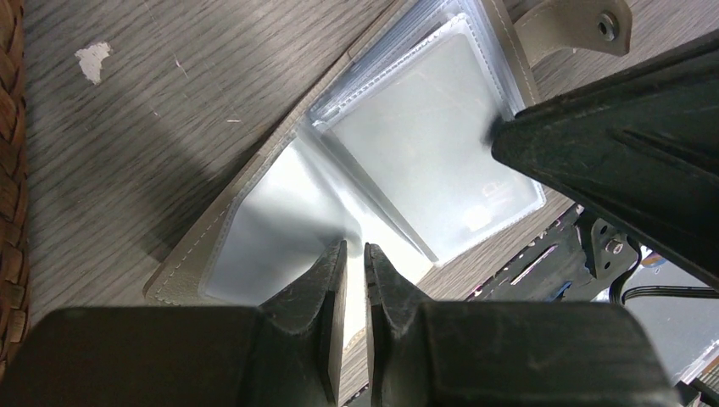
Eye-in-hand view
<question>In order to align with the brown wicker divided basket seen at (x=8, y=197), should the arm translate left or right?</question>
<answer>Left</answer>
